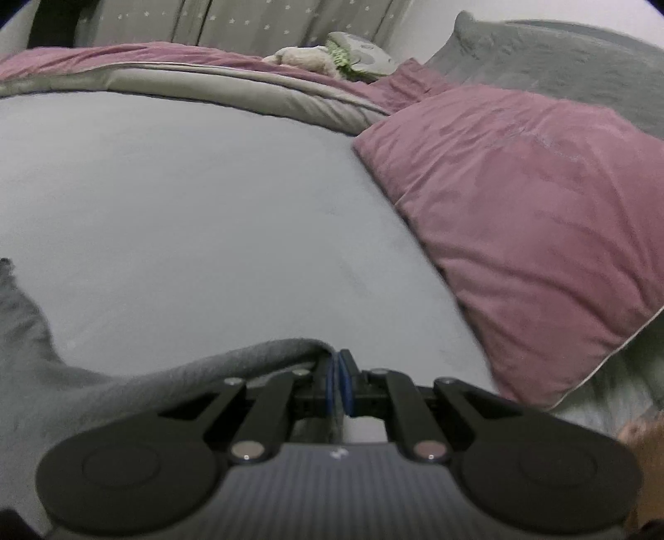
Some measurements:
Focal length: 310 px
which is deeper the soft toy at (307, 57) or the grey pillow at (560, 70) the soft toy
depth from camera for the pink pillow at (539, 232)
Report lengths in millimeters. roughly 250 millimeters
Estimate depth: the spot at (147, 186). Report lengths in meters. roughly 0.302 meters
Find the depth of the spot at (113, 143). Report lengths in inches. roughly 13.6 inches
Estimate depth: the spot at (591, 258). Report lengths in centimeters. roughly 20.8 centimeters
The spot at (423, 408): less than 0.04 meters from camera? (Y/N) N
